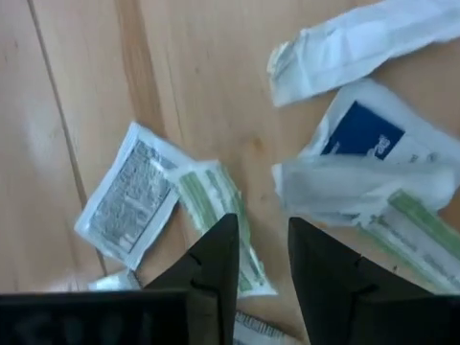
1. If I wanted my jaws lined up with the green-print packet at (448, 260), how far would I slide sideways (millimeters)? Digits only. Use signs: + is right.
+63
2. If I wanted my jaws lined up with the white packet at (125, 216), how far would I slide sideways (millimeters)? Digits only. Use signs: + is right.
-56
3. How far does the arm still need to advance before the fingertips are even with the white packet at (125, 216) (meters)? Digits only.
0.018
